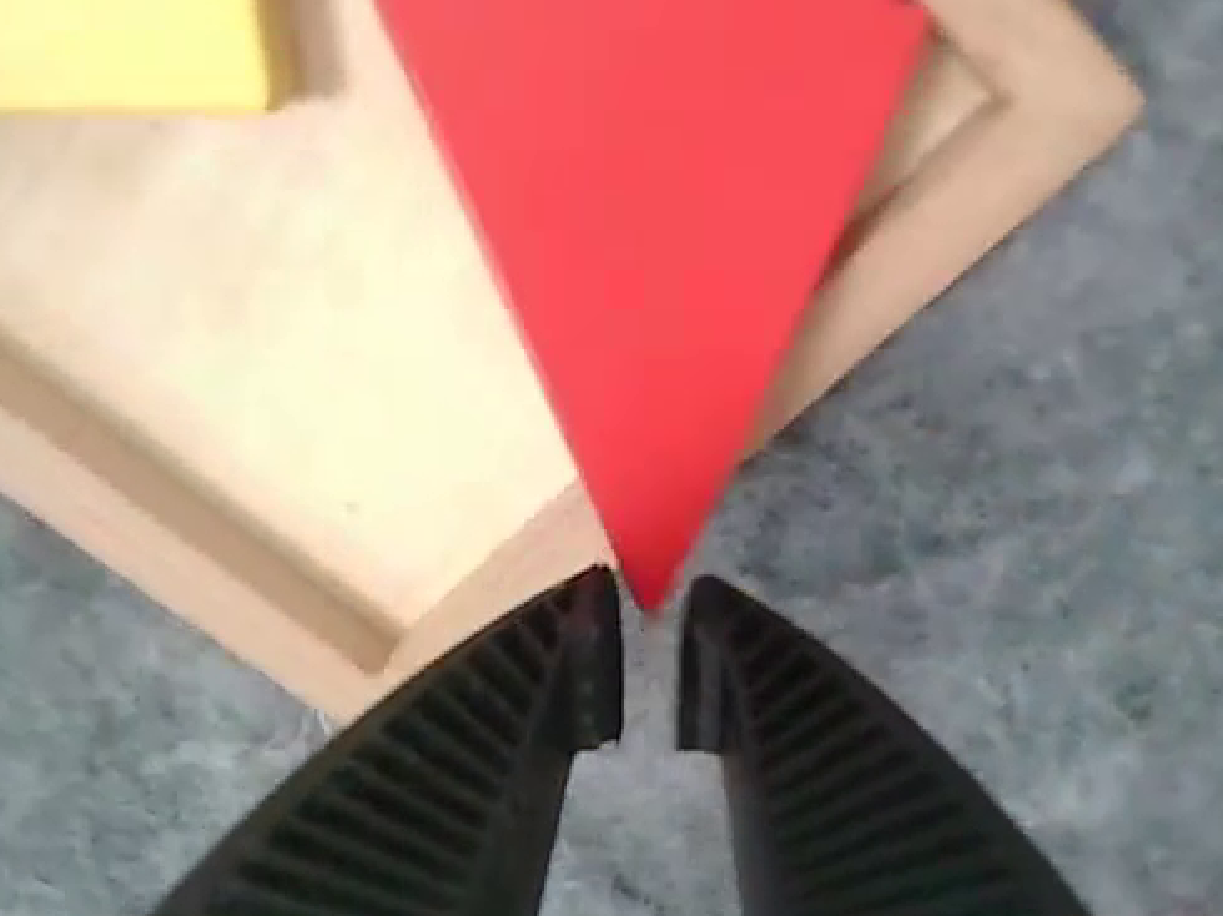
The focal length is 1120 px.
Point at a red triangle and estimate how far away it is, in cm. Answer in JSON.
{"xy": [660, 91], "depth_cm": 11.5}
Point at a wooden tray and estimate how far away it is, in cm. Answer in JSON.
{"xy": [220, 343], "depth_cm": 13.4}
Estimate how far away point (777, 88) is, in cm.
11.5
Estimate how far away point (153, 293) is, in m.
0.13
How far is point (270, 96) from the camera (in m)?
0.12
